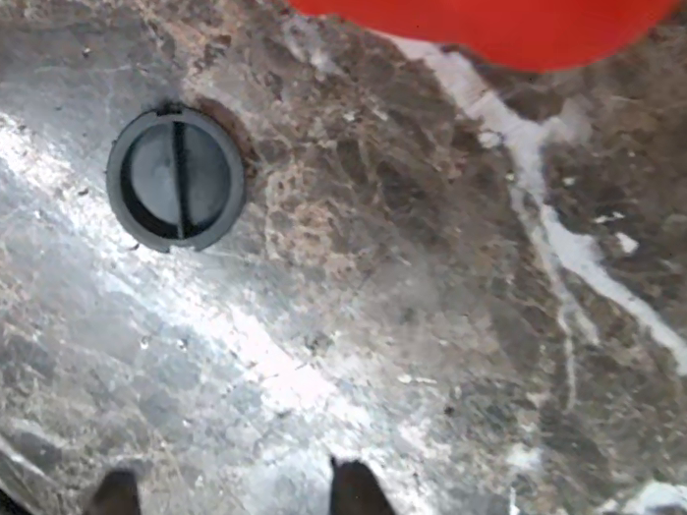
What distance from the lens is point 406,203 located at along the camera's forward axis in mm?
177

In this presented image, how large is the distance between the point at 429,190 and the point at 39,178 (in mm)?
103

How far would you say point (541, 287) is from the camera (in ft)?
0.609

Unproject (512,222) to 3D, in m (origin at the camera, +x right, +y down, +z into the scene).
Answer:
(0.042, -0.010, 0.180)

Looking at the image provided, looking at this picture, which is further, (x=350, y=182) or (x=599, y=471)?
(x=599, y=471)

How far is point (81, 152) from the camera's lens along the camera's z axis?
0.542ft

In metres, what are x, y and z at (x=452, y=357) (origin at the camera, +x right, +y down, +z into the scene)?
(0.027, 0.023, 0.189)

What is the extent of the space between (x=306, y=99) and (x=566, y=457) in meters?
0.113

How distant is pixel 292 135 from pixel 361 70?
0.023 m

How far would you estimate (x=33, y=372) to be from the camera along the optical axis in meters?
0.181

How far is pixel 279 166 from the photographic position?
0.171 m

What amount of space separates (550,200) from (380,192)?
0.140 feet

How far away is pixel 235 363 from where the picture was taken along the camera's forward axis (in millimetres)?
185

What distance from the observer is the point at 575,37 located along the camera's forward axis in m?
0.077

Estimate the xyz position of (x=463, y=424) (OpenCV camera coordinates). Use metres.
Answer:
(0.030, 0.039, 0.195)

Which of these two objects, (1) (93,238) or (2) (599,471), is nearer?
(1) (93,238)

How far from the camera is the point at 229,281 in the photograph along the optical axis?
0.586 ft

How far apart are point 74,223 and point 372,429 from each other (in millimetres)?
96

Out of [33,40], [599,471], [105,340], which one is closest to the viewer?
[33,40]

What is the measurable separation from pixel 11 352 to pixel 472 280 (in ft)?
0.416

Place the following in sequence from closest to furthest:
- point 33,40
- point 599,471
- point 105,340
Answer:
point 33,40
point 105,340
point 599,471

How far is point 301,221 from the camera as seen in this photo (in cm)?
17.6
